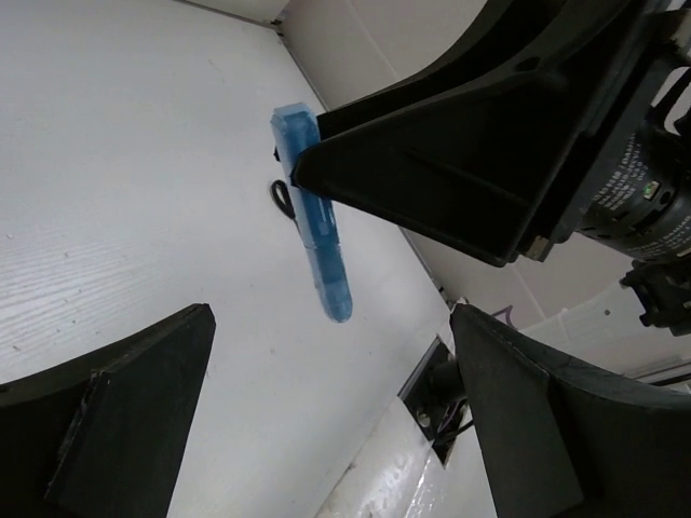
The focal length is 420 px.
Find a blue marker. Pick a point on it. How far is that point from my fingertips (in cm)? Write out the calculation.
Where the fingertips would meet: at (332, 311), depth ≈ 14.9 cm
Blue marker: at (296, 130), depth ≈ 12.8 cm
Ahead = object depth − fingertip depth = 12.8 − 14.9 = -2.1 cm
Right of the fingertips ≈ -1.0 cm
Down from the fingertips ≈ -5.7 cm
Total distance = √(ahead² + right² + down²) = √((-2.1)² + (-1.0)² + (-5.7)²) = 6.2 cm
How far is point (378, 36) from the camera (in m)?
0.850
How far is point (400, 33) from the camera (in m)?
0.828
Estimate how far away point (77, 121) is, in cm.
43.1
